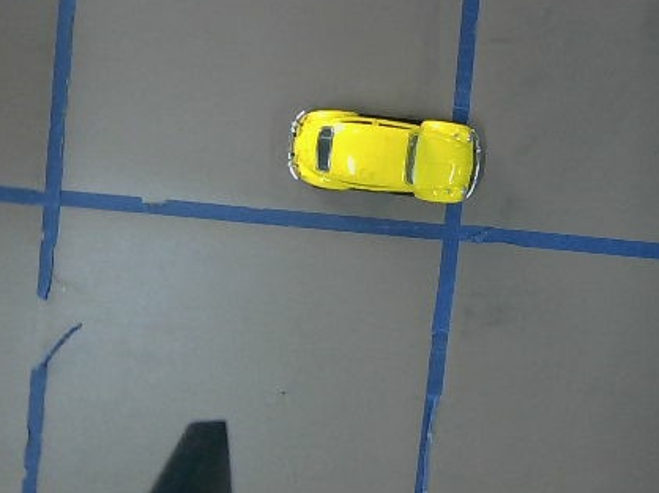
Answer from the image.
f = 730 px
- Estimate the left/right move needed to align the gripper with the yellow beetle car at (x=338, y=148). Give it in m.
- It's 0.043 metres to the left.
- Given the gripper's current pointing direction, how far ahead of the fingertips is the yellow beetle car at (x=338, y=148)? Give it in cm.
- 25.5 centimetres in the pointing direction.
